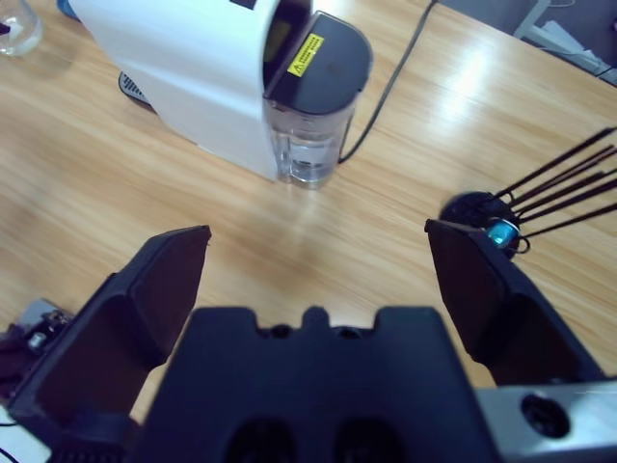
What's the depth to pixel (208, 181)? Answer in centimeters.
Pixel (208, 181) sits about 39.6 cm away.

How far from the camera would you say pixel (146, 128) is? Answer in centimeters.
Around 40.8 cm.

Estimate depth: pixel (522, 105). Answer in centimeters.
Roughly 44.5 cm.

